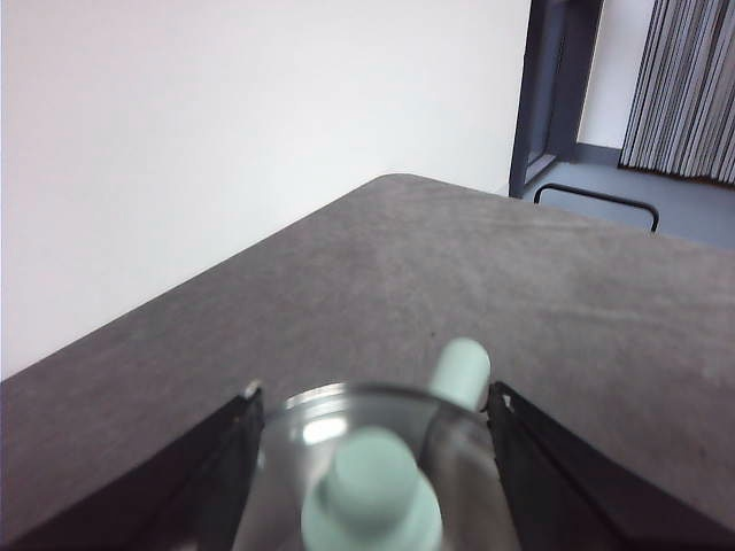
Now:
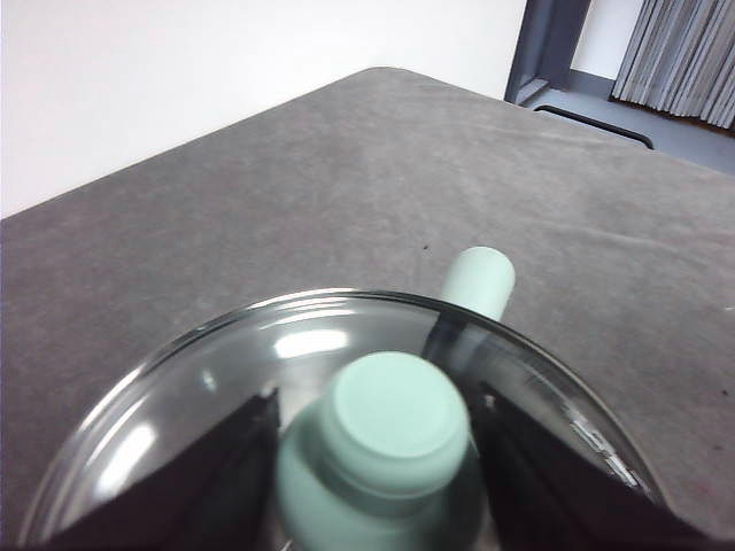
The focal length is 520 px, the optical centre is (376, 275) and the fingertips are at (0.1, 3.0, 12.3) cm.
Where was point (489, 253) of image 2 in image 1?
[469, 345]
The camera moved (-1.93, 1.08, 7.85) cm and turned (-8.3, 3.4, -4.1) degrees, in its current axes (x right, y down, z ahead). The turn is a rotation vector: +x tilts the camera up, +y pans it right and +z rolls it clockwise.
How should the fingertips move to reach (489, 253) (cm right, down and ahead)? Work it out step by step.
In image 1: (469, 345)
Lens distortion: small
With the camera's turn undone = (469, 345) rotated by (8.3, -3.4, 4.1) degrees = (434, 274)
Shift in x = 434 − 489 = -55 px
Pixels from centre = 434 − 376 = 58 px
Depth = (focal length × move right − pixels from centre × move ahead) / shift = (520 × (-1.93) − 58 × 7.85) / (-55) = (-1003.6 − 455.3) / (-55) = -1458.9 / (-55) = 26.5 cm
Right of the camera = (x − centre x) × depth / focal length = (489 − 376) × 26.5 / 520 = 5.8 cm
Down from the camera = (y − centre y) × depth / focal length = (253 − 275) × 26.5 / 520 = -1.1 cm
Offset = (right, down, depth) − fingertips = (5.8, -1.1, 26.5) − (0.1, 3.0, 12.3) = (5.7, -4.1, 14.2) cm
Between the fingers? no
